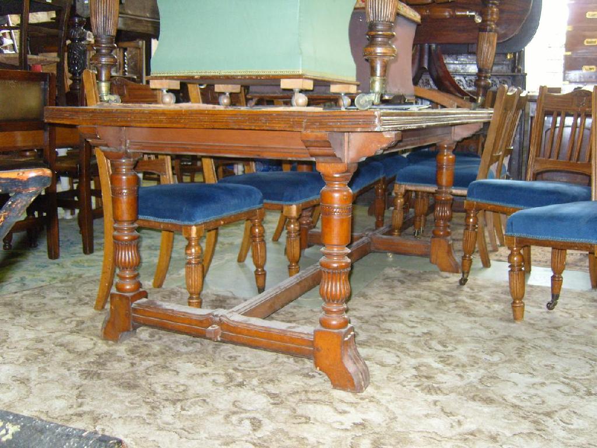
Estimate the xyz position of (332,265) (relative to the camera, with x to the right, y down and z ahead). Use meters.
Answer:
(0.11, 0.13, 1.90)

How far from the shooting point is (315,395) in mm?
1875

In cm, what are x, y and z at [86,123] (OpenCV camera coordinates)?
(-74, -35, 214)

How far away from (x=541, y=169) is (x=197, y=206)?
1.82 meters

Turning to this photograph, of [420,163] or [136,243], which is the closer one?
[136,243]

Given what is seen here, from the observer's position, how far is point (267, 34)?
206 cm

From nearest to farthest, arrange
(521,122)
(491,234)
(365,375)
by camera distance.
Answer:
1. (365,375)
2. (491,234)
3. (521,122)

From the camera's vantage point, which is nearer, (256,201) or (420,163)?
(256,201)

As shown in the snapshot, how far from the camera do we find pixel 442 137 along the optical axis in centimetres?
291

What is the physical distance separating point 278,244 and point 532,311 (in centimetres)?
169

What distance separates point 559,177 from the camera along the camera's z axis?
4.89 metres

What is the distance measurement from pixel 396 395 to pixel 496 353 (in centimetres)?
52

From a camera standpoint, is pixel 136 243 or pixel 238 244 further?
pixel 238 244

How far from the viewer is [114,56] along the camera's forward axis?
7.74 ft

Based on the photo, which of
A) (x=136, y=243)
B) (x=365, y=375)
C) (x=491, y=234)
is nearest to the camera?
(x=365, y=375)

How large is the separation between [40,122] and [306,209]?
150cm

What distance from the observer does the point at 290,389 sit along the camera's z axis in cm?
192

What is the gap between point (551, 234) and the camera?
2322 mm

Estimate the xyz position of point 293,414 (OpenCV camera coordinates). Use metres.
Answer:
(-0.01, 0.54, 1.75)

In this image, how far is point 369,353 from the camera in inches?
86.7

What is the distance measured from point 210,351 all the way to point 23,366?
0.62m

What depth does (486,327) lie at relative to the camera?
2461 mm

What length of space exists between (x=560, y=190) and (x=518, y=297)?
1.97ft
